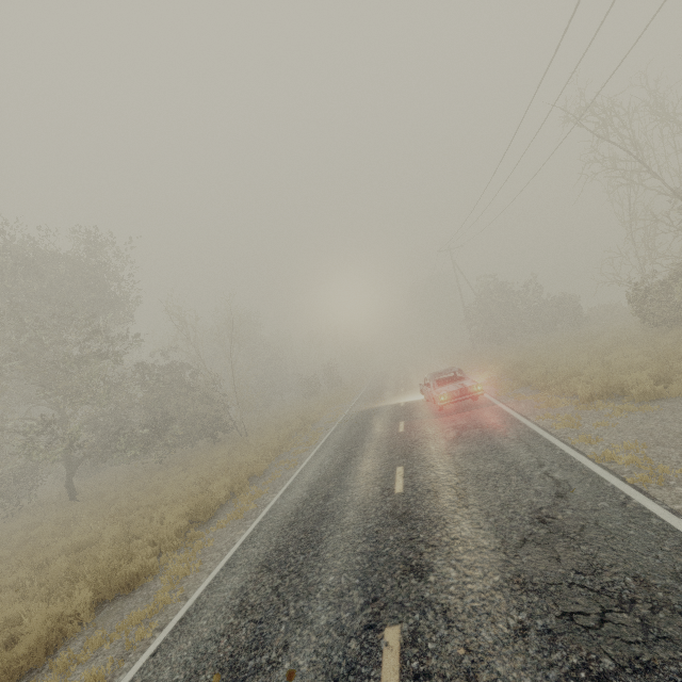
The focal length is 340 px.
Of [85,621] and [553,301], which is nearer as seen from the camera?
[85,621]

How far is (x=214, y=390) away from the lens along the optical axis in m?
23.3

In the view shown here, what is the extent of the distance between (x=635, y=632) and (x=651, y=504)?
2441 millimetres

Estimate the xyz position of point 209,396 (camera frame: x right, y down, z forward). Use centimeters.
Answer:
(-980, 417, 2539)

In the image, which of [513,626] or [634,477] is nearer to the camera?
[513,626]

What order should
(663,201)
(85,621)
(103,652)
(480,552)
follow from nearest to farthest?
(480,552), (103,652), (85,621), (663,201)

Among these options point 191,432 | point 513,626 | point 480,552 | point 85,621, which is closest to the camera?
point 513,626

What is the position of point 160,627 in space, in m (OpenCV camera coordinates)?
(-2.93, 4.65, 5.54)

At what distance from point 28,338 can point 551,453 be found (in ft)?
68.8

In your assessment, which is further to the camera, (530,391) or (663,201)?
(663,201)

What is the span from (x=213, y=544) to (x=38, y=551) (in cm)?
688

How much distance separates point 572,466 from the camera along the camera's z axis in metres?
6.44

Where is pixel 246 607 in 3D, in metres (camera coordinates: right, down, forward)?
(-1.39, 3.94, 5.04)

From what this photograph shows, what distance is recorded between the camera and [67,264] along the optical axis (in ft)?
59.6

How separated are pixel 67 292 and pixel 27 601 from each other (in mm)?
15354

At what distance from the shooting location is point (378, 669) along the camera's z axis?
3387 mm

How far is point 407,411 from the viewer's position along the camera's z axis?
1521 cm

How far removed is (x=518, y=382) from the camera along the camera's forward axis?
1562 centimetres

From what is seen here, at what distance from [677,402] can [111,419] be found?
27.1m

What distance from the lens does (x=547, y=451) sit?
738cm

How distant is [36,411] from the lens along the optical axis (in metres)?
30.1

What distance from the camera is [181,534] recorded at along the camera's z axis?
30.2ft

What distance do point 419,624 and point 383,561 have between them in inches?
53.1
